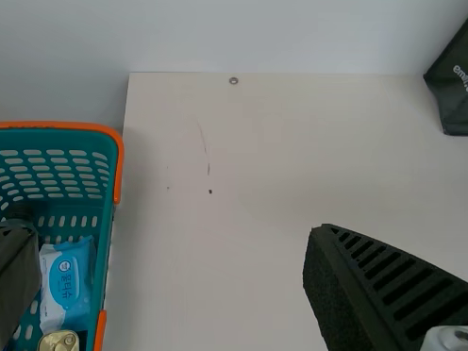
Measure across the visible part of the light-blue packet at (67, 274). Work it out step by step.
Physical span ≈ 13.0 cm
Endpoints: (67, 242), (67, 328)
Apparent span = 328 - 242 = 86 px
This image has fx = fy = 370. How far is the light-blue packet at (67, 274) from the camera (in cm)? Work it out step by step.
Distance from the camera = focal length × physical span / apparent span = 370 × 13.0 / 86 = 55.9 cm
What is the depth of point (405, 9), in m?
0.51
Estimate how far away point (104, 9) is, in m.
0.51
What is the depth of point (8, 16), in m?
0.51
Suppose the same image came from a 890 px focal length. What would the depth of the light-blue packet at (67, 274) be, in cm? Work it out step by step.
Distance from the camera = focal length × physical span / apparent span = 890 × 13.0 / 86 = 134.5 cm
